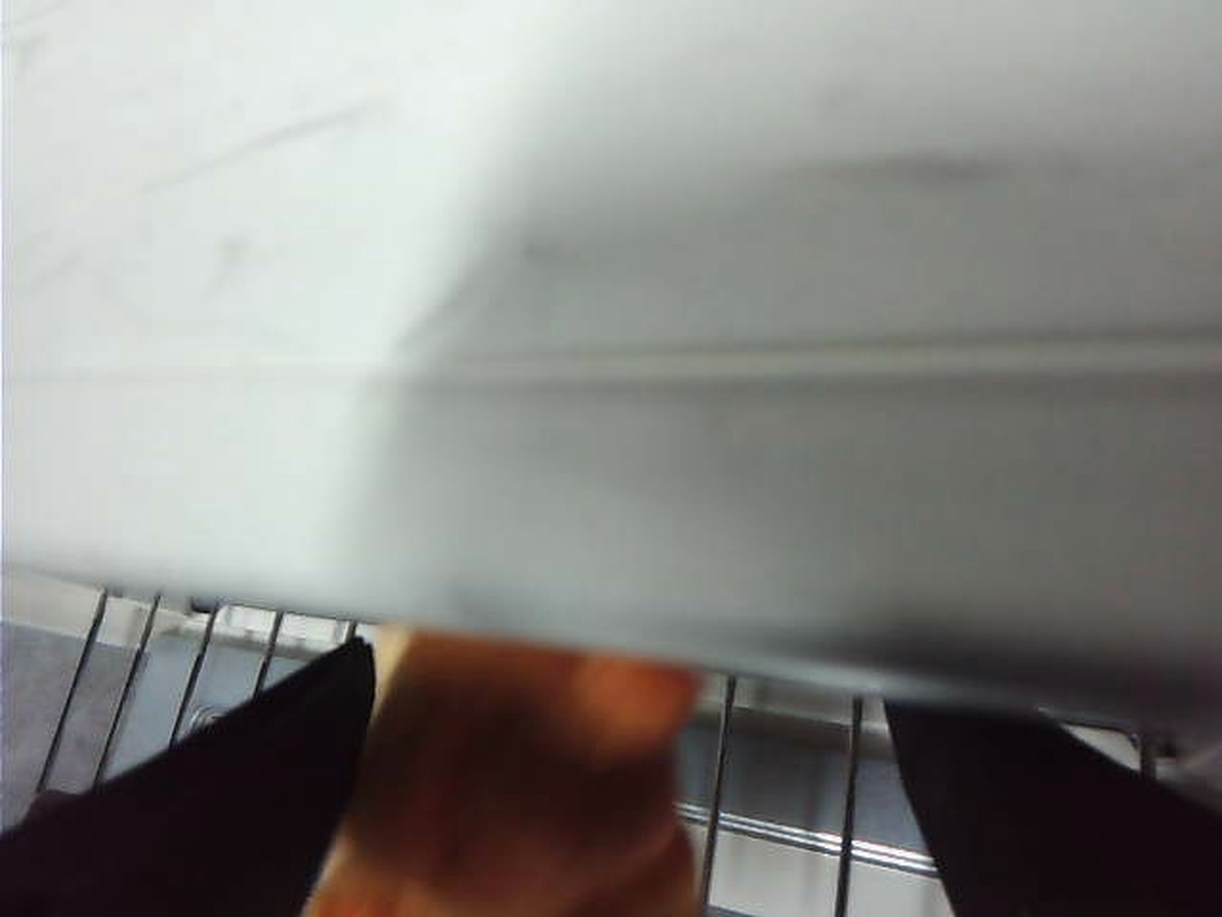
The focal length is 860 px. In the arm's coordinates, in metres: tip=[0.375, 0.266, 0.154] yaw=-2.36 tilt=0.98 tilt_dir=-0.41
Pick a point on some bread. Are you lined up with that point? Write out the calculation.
Bread: pixel (518, 784)
Spot straight below the gripper: (633, 662)
Offset right in the picture ≈ -0.015 m
Offset up in the picture ≈ -0.016 m
Picture right, in the arm's axes = (cos(yaw), sin(yaw)) = (cos(-2.36), sin(-2.36)) = (-0.710, -0.704)
Picture up, in the arm's axes = (-sin(yaw), cos(yaw)) = (0.704, -0.710)
Move = offset right × picture right + offset up × picture up = -0.015 × (-0.710, -0.704) + (-0.016) × (0.704, -0.710) = (-0.001, 0.022) m
New position = tip + move = (0.375, 0.266) + (-0.001, 0.022) = (0.374, 0.288) m
Distance to move = √((-0.001)² + 0.022²) = 0.022 m
Lined up (within 0.02 m)? 0.022 ≥ 0.02, so no
